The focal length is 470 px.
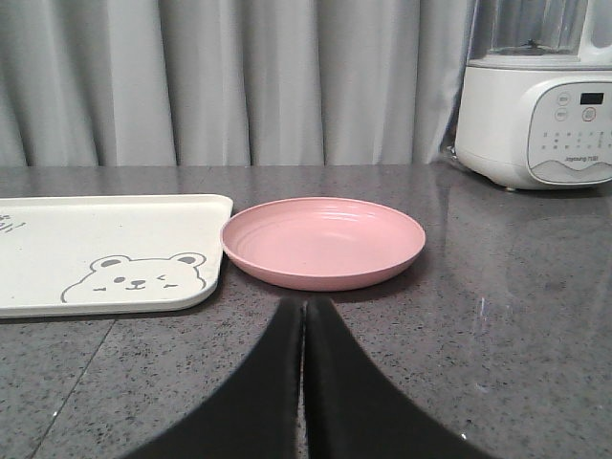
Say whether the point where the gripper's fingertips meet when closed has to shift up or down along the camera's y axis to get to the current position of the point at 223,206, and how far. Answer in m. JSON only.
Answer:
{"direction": "up", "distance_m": 0.040}

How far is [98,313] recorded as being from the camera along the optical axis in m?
0.367

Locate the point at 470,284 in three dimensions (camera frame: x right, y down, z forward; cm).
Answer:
(14.5, 6.2, 42.0)

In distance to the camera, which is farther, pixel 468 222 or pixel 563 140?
pixel 563 140

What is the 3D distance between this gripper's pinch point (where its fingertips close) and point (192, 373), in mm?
214

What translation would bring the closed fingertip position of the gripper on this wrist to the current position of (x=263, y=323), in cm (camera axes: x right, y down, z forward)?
(-3.2, 5.3, 23.9)

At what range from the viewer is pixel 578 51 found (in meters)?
0.645

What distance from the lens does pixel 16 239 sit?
19.73 inches

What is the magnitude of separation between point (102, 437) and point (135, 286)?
0.162 metres

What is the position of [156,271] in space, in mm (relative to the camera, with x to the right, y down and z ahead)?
(-135, 51, 430)

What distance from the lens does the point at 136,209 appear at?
0.584 meters

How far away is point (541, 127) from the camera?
0.609 meters

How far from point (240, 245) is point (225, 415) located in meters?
0.403

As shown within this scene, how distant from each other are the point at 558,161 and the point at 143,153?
637 millimetres

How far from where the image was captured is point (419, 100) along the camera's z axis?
0.814m

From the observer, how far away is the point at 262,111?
0.817 metres

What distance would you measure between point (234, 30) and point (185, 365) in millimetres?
581

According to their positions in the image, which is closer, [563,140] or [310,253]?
[310,253]

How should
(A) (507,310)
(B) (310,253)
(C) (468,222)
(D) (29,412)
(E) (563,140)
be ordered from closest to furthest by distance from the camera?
(D) (29,412)
(A) (507,310)
(B) (310,253)
(C) (468,222)
(E) (563,140)

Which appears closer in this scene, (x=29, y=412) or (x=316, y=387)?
(x=316, y=387)

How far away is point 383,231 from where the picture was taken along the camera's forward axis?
1.632ft

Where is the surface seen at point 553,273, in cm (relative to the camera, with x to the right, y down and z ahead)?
(22.7, 5.5, 44.0)

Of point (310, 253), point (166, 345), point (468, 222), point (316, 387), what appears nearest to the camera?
point (316, 387)

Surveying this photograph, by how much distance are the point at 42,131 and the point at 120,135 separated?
13.6 cm

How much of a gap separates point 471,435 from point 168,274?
276mm

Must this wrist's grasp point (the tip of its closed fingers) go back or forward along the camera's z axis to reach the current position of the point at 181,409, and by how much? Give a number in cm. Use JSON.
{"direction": "forward", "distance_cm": 15.8}

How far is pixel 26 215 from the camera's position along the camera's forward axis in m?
0.568
